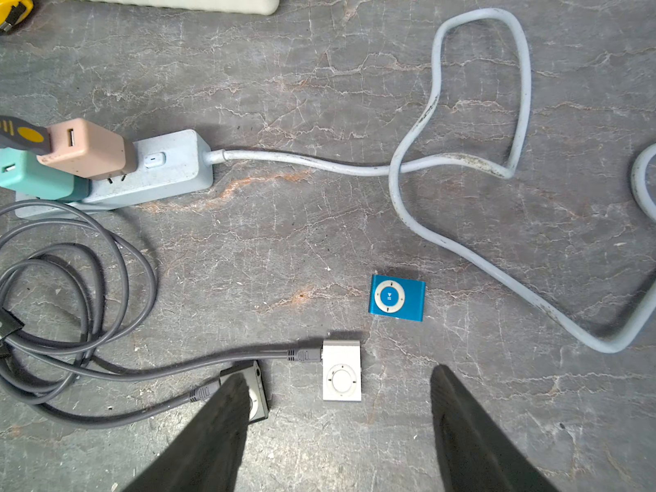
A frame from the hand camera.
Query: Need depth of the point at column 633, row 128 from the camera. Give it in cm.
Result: About 21.4 cm.
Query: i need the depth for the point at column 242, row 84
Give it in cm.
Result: About 27.0 cm.
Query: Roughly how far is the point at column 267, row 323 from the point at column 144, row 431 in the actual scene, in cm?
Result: About 12.8 cm.
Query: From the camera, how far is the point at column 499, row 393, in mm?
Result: About 201 mm.
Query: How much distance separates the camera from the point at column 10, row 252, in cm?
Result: About 27.8 cm.
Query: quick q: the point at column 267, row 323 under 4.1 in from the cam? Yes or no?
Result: No.
